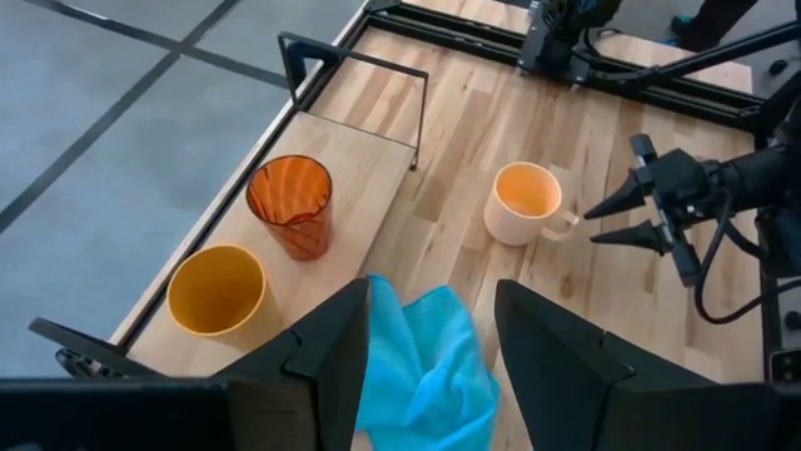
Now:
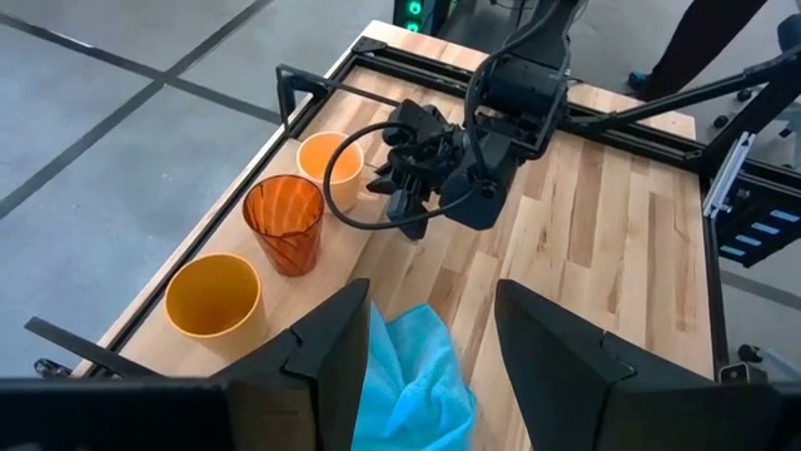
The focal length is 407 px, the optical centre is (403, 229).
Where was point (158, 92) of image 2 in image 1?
[175, 63]
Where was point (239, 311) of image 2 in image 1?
[250, 300]
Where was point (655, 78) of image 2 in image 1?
[702, 21]
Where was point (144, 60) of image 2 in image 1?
[159, 30]
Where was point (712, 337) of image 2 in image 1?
[763, 318]
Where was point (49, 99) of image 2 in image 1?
[71, 76]
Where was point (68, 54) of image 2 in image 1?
[85, 28]
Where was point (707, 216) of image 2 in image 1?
hidden
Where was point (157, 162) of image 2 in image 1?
[178, 136]
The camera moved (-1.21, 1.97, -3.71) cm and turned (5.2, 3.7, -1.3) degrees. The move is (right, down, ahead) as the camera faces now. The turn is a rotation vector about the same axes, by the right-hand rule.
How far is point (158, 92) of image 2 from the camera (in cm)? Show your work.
In image 1: (175, 63)
Lens distortion: small
With the camera's turn undone = (175, 63) rotated by (-5.2, -3.7, 1.3) degrees = (151, 94)
Disparity in x = 151 − 158 = -7 px, too small to triangulate
Depth ≈ 202.7 cm
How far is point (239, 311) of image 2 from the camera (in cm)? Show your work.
In image 1: (250, 300)
Lens distortion: small
With the camera's turn undone = (250, 300) rotated by (-5.2, -3.7, 1.3) degrees = (214, 337)
Disparity in y = 337 − 311 = 26 px
Pixels from centre = 337 − 229 = 108 px
Depth = (focal length × move down − pixels from centre × move ahead) ÷ disparity = (407 × 1.97 − 108 × (-3.71)) ÷ 26 = (801.79 − (-400.68)) ÷ 26 = 1202.47 ÷ 26 = 46.2 cm
